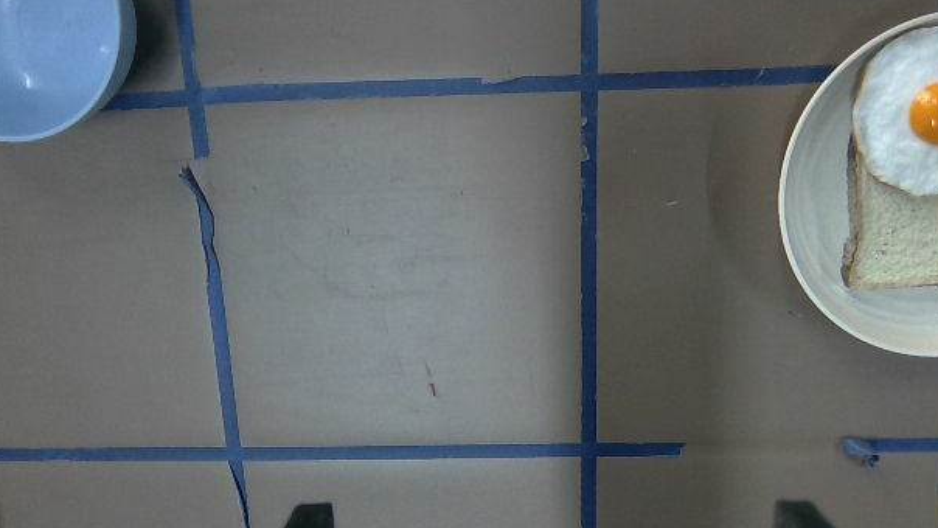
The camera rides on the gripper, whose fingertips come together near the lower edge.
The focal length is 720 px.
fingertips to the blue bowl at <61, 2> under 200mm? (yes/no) No.
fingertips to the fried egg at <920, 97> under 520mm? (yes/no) Yes.
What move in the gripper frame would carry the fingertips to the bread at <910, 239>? 237mm right, 42mm up, 272mm forward.
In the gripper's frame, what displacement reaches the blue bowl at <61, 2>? 273mm left, 185mm up, 294mm forward.
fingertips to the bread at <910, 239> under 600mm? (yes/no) Yes.
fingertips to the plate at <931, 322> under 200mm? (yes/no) No.
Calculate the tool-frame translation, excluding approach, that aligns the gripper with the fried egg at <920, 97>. 225mm right, 123mm up.
